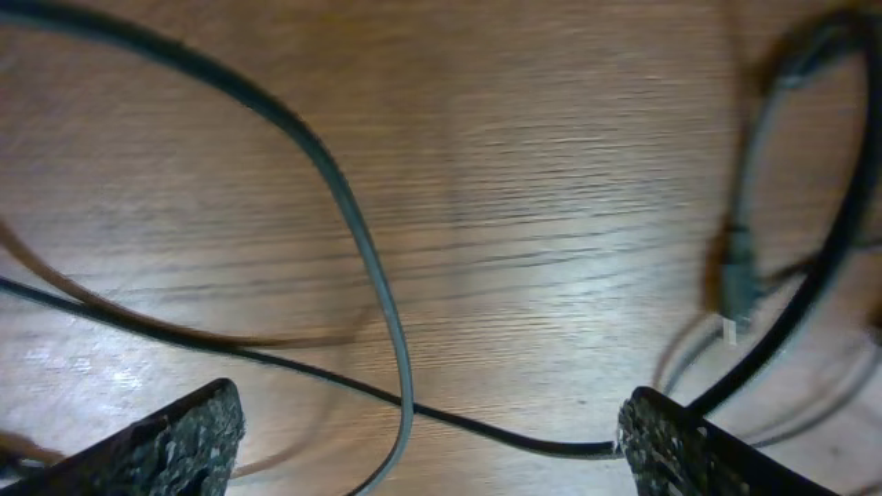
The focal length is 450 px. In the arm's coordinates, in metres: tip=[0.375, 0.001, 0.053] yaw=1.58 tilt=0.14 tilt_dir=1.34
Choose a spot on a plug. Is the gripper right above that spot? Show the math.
Plug: at (739, 291)
Where the gripper would land: (414, 259)
Gap right in the picture ≈ 0.128 m
Gap up in the picture ≈ -0.021 m
Picture right, in the arm's axes = (cos(yaw), sin(yaw)) = (cos(1.58), sin(1.58)) = (-0.009, 1.000)
Picture up, in the arm's axes = (-sin(yaw), cos(yaw)) = (-1.000, -0.009)
Move = gap right × picture right + gap up × picture up = 0.128 × (-0.009, 1.000) + (-0.021) × (-1.000, -0.009) = (0.020, 0.128) m
Goal = tip + move = (0.375, 0.001) + (0.020, 0.128) = (0.395, 0.129) m
Length of the move = √(0.020² + 0.128²) = 0.130 m
Lined up (within 0.02 m)? 0.130 ≥ 0.02, so no
